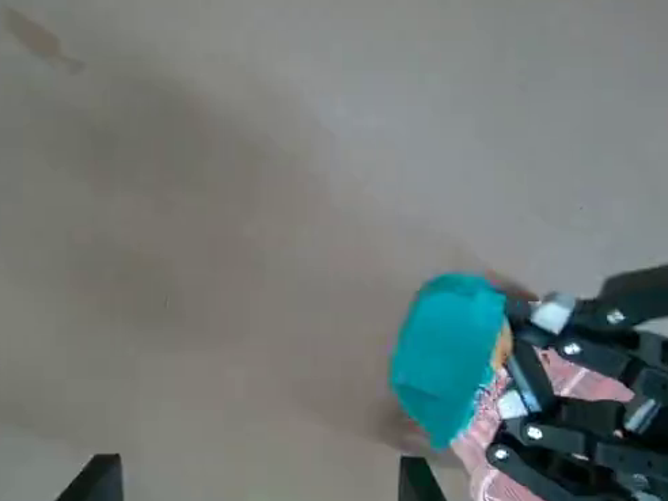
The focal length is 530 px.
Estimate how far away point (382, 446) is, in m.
0.781
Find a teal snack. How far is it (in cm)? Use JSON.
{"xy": [448, 357], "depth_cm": 23.3}
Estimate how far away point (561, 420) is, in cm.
26.4
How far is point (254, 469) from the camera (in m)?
0.727
